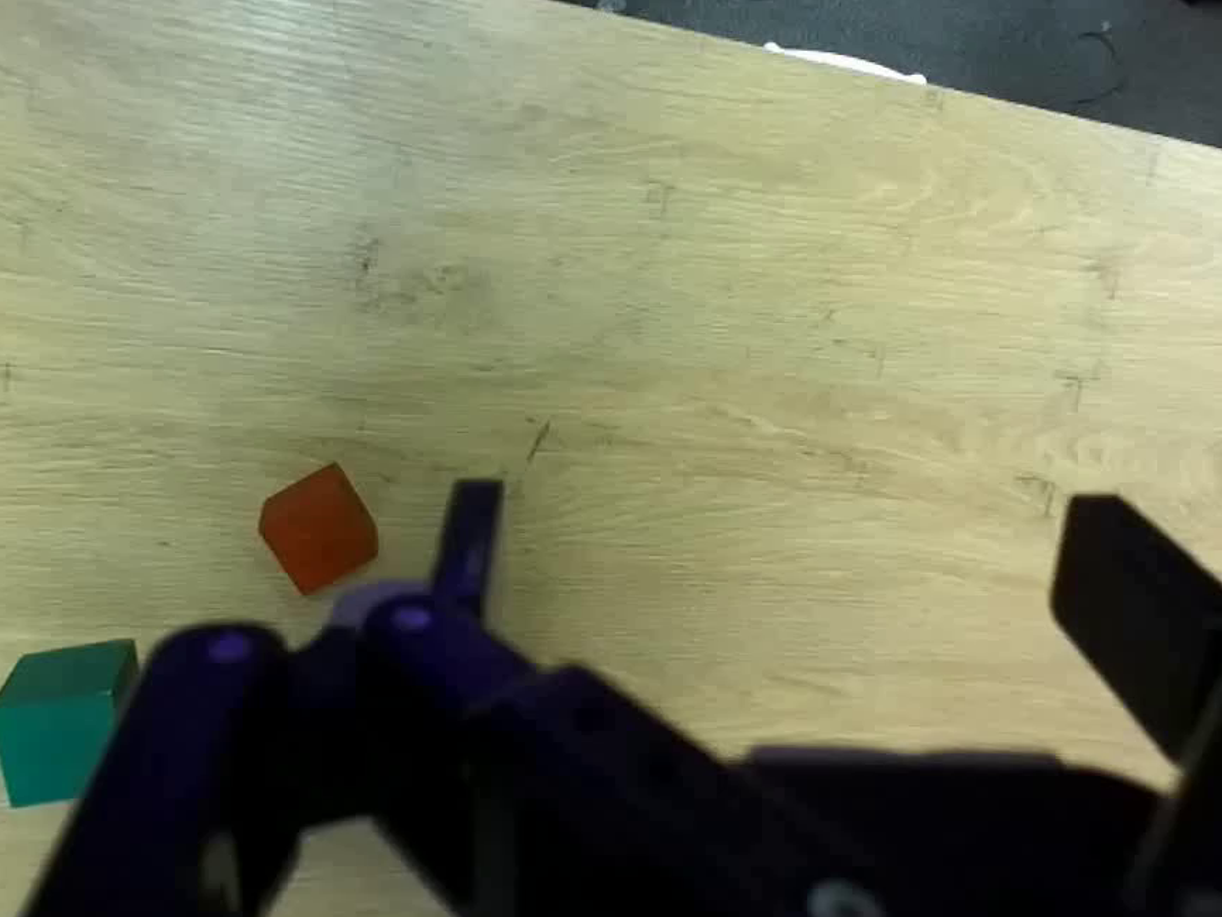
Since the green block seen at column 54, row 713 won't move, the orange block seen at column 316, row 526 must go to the left in the image to meet it.
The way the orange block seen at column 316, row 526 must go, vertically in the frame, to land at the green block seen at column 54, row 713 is down.
